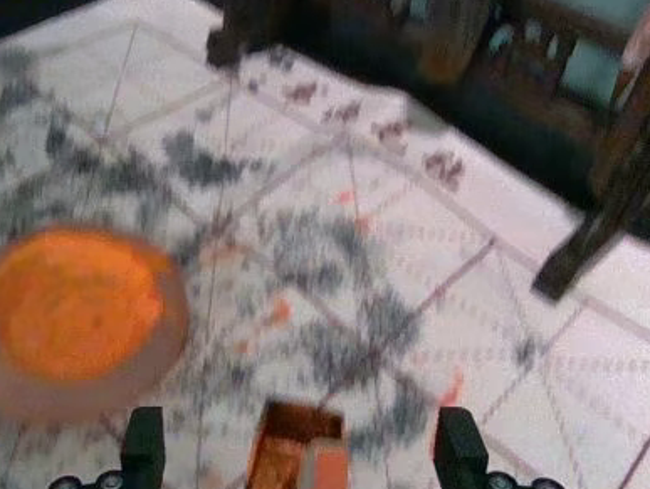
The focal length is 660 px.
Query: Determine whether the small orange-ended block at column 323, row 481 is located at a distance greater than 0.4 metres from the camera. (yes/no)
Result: no
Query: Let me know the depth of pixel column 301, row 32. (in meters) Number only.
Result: 0.459
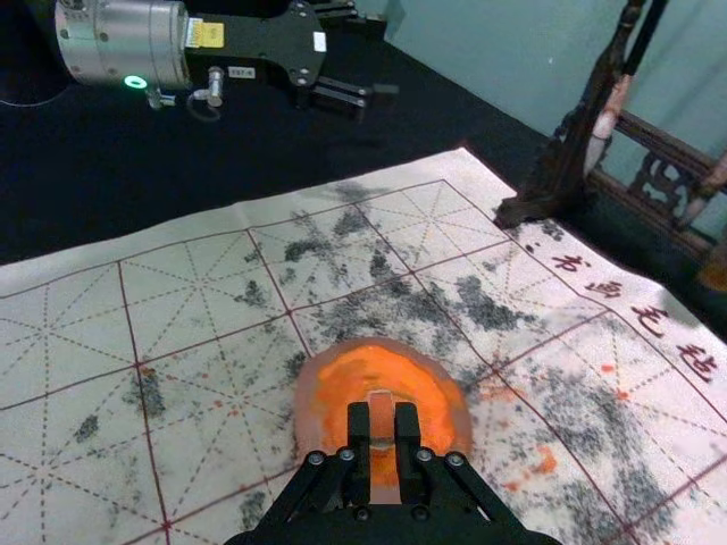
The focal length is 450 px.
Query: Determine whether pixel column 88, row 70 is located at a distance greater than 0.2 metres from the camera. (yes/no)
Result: yes
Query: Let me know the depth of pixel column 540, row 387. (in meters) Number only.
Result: 0.263
